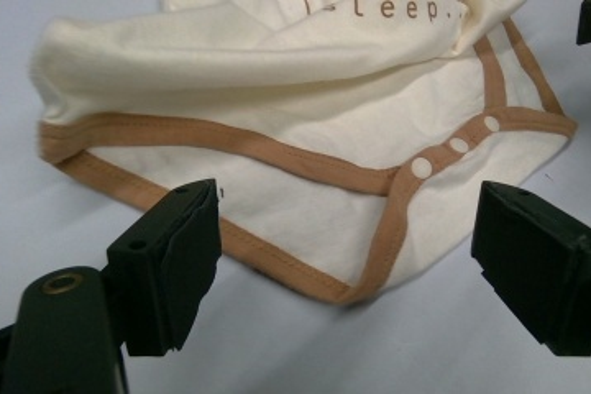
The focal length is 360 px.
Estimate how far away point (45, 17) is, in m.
0.159
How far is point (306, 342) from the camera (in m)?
0.111
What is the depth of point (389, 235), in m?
0.133
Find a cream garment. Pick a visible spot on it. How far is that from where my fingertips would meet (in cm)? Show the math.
Where the fingertips would meet: pixel (355, 217), depth ≈ 11.2 cm
Cream garment: pixel (348, 105), depth ≈ 17.0 cm
Ahead = object depth - fingertip depth = 17.0 - 11.2 = 5.8 cm
Right of the fingertips ≈ 0.2 cm
Down from the fingertips ≈ -5.0 cm
Straight-line distance = √(ahead² + right² + down²) = √(5.8² + 0.2² + (-5.0)²) = 7.7 cm
